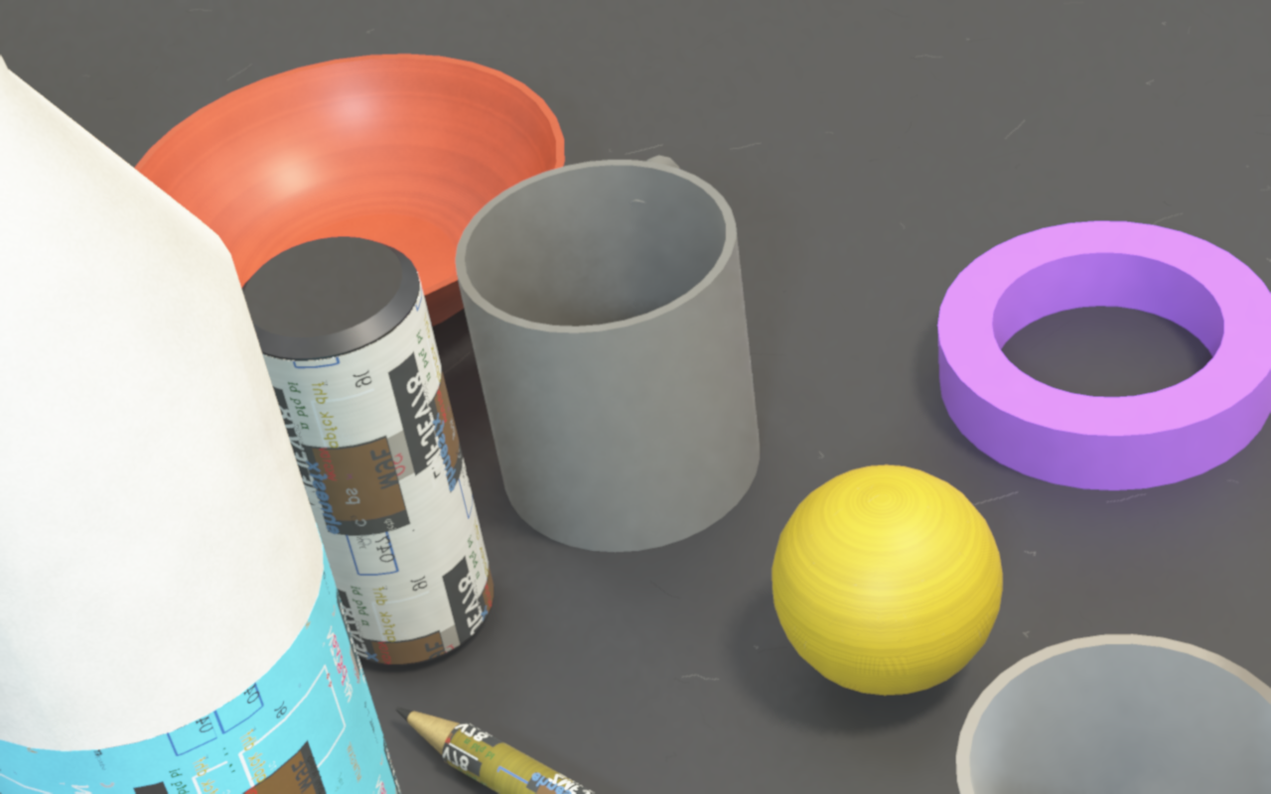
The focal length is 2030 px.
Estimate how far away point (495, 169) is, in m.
0.800
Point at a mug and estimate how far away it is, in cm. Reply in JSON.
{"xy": [617, 392], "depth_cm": 61.6}
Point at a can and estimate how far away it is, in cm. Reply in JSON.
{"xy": [374, 444], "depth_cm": 57.1}
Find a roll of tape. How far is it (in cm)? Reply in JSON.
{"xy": [1107, 427], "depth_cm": 64.3}
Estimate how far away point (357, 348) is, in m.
0.549
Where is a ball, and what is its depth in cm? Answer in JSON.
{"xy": [887, 580], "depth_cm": 56.0}
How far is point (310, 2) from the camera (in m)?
0.957
